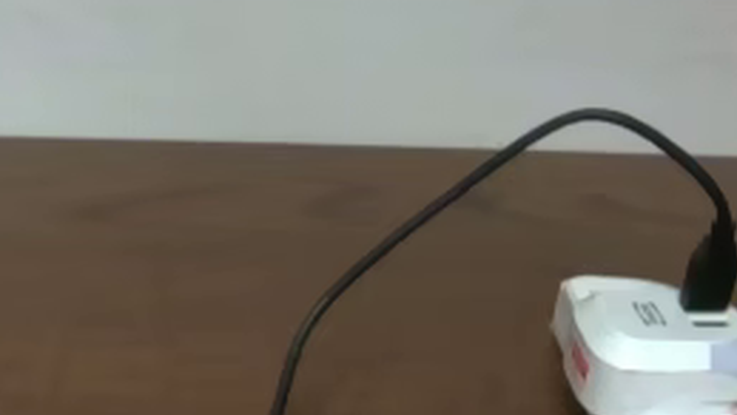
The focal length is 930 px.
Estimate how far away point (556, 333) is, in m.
0.397
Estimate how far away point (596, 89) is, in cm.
58.1
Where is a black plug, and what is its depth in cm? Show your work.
Pixel: (715, 262)
Edges: (702, 310), (726, 219)
Span in the image = sqrt((726 - 702)^2 + (310 - 219)^2) = 94 px
Actual span: about 3.4 cm
Distance from the camera = focal length * actual span / span in the image = 930 * 3.4 / 94 = 33.6 cm
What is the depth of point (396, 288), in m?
0.466
